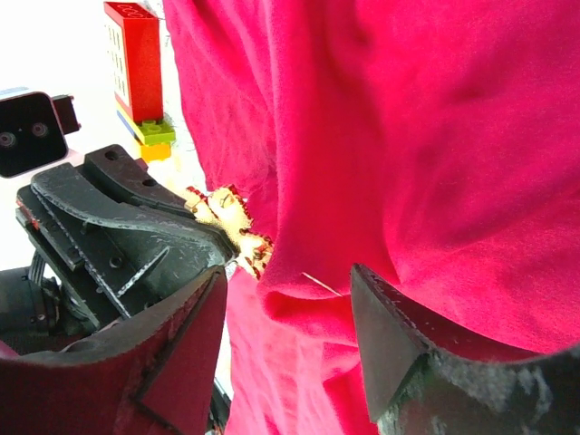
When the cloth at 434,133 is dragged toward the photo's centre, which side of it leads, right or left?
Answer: left
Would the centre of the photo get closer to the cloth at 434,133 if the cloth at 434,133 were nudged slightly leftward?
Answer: yes
